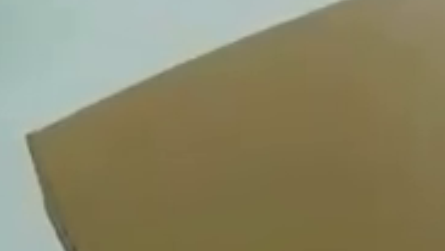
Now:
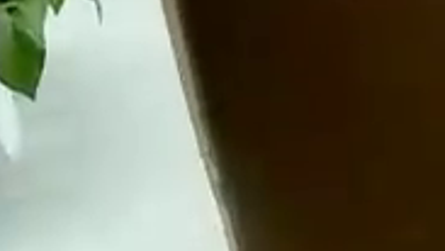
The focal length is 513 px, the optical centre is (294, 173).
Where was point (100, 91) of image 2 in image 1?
out of view
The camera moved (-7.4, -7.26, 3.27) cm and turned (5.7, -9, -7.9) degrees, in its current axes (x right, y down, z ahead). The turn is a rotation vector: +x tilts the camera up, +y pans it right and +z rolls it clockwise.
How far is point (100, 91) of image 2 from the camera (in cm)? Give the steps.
Same point in image 1: out of view, so can't triangulate
Estimated depth ≈ 52.8 cm
